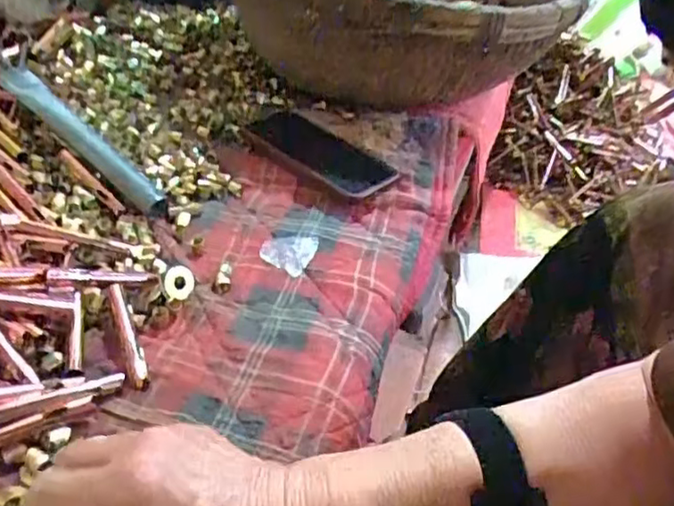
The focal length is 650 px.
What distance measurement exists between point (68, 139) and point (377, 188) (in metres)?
0.286

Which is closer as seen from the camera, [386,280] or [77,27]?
[386,280]

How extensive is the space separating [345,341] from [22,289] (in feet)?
0.731

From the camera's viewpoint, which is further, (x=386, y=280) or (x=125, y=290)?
(x=386, y=280)

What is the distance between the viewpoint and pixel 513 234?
1574mm

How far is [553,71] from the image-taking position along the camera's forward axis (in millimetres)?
1843

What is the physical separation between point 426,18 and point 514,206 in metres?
1.151

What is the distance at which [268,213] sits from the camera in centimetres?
58.8

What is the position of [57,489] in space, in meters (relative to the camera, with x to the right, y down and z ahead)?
(-0.119, 0.101, 0.276)

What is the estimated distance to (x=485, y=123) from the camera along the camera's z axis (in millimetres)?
837

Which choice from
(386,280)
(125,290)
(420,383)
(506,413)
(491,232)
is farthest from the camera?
(491,232)

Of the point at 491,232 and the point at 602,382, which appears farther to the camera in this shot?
the point at 491,232

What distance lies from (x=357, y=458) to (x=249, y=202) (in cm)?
33.6

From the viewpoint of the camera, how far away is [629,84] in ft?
6.531

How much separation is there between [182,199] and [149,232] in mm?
57

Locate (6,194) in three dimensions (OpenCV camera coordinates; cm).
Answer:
(-26.0, -4.6, 50.7)

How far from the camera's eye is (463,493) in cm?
29.4

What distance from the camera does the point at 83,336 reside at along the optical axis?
443mm

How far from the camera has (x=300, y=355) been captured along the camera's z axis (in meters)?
0.445

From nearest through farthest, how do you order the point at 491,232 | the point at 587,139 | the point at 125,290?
the point at 125,290 < the point at 491,232 < the point at 587,139

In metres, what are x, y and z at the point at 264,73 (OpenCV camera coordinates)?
(-0.084, -0.207, 0.744)

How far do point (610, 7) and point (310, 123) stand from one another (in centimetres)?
186.6

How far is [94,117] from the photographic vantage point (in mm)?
640
